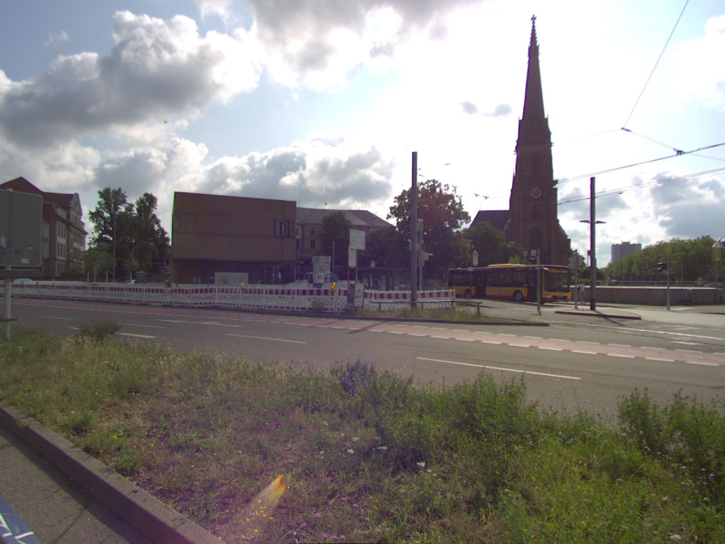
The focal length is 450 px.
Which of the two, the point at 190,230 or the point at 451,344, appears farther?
the point at 190,230

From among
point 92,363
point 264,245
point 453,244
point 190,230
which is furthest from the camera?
point 453,244

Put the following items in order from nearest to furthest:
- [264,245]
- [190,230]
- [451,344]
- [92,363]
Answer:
1. [92,363]
2. [451,344]
3. [190,230]
4. [264,245]

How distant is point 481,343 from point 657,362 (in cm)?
356

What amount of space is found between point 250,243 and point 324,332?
72.0 feet

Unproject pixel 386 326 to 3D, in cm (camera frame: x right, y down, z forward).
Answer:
(78, 175, 1504)

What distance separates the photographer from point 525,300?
33570mm

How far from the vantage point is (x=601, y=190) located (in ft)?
81.8

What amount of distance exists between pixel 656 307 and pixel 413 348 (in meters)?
30.0

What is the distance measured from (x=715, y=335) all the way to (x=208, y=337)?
15333 mm

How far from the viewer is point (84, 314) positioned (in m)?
20.6

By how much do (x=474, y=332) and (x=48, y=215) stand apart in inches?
451

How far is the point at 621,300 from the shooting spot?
3762cm

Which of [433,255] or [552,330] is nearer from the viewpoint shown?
[552,330]

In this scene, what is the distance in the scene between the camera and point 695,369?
837cm

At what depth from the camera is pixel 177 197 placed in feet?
104

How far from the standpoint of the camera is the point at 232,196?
33207 mm

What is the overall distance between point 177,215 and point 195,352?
24.5 m

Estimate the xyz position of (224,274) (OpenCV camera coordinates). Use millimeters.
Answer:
(-11200, 161, 36288)

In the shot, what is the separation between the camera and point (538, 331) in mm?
14360

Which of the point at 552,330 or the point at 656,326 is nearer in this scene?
the point at 552,330

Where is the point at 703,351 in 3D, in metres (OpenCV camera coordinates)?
(7.74, 1.75, 10.62)

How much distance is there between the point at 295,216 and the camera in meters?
35.2
